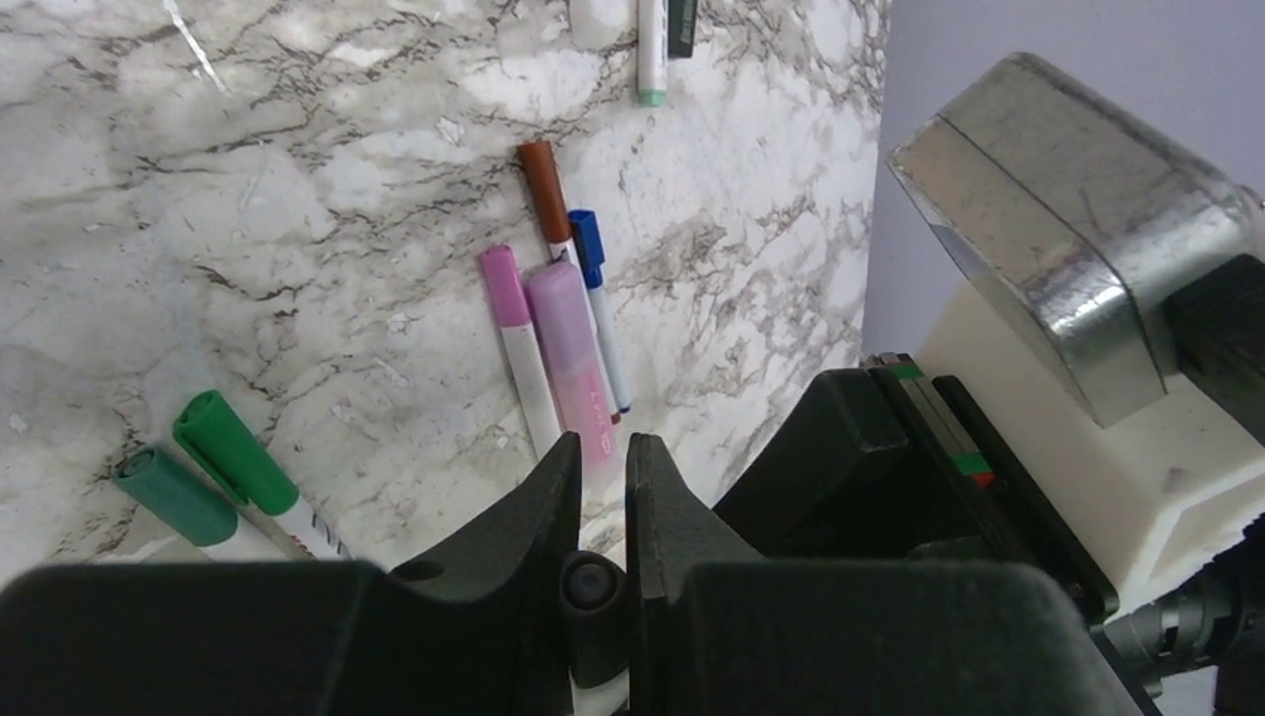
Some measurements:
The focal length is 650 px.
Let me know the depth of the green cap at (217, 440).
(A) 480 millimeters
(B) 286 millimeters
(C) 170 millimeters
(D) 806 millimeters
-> C
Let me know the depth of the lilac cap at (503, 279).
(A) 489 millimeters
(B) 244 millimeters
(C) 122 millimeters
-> B
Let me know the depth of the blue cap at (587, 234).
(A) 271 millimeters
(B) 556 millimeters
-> A
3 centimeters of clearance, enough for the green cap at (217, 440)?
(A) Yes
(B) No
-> A
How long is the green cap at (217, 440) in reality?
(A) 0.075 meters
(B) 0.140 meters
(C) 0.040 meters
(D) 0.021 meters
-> C
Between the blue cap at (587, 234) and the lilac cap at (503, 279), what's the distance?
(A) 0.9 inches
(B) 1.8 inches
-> B
